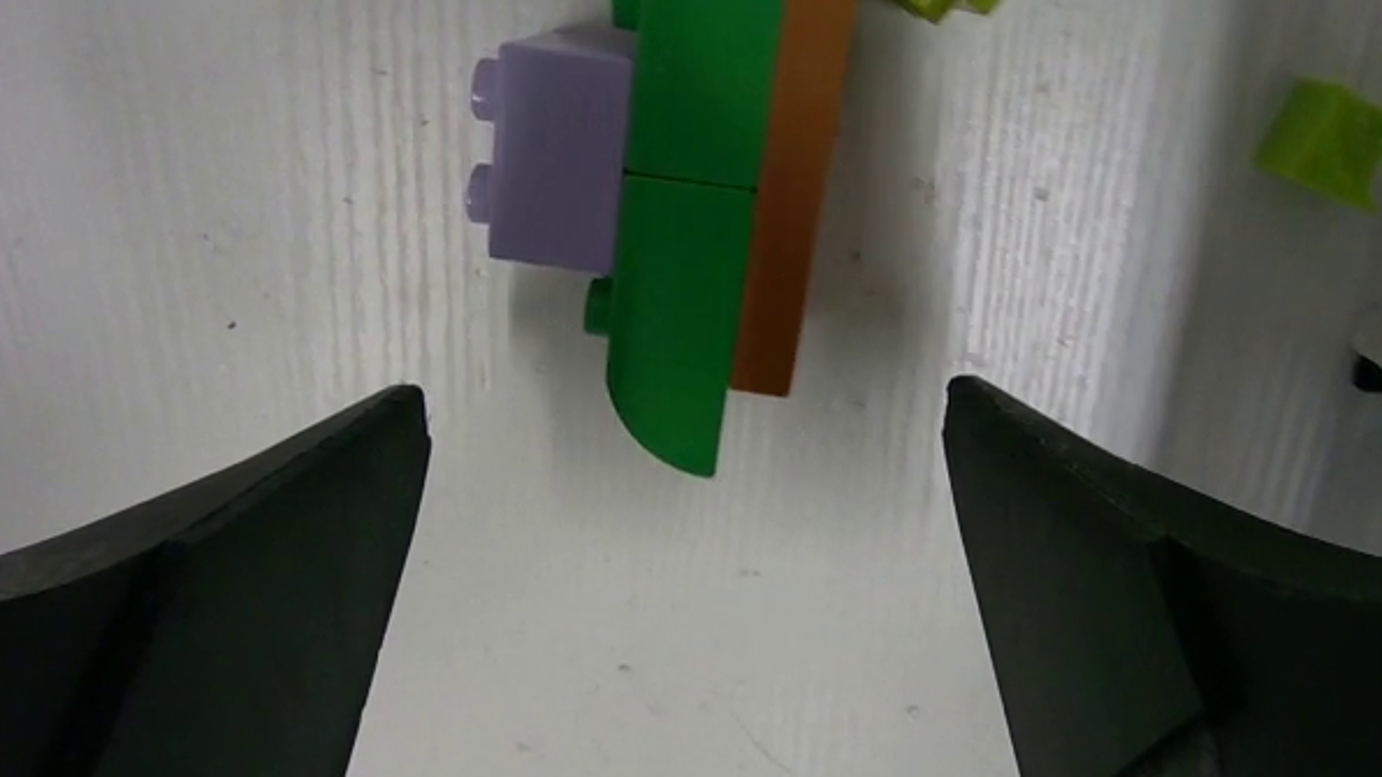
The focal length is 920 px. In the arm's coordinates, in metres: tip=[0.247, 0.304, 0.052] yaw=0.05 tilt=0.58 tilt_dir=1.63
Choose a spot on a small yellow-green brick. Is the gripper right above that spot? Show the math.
Small yellow-green brick: at (1336, 140)
Where the gripper would land: (684, 403)
Error right in the picture ≈ 0.105 m
Error up in the picture ≈ 0.040 m
Picture right, in the arm's axes = (cos(yaw), sin(yaw)) = (cos(0.05), sin(0.05)) = (0.999, 0.050)
Picture up, in the arm's axes = (-sin(yaw), cos(yaw)) = (-0.050, 0.999)
Move = error right × picture right + error up × picture up = 0.105 × (0.999, 0.050) + 0.040 × (-0.050, 0.999) = (0.103, 0.045) m
Target = tip + move = (0.247, 0.304) + (0.103, 0.045) = (0.350, 0.349) m
Length of the move = √(0.103² + 0.045²) = 0.112 m
Lined up (within 0.02 m)? 0.112 ≥ 0.02, so no
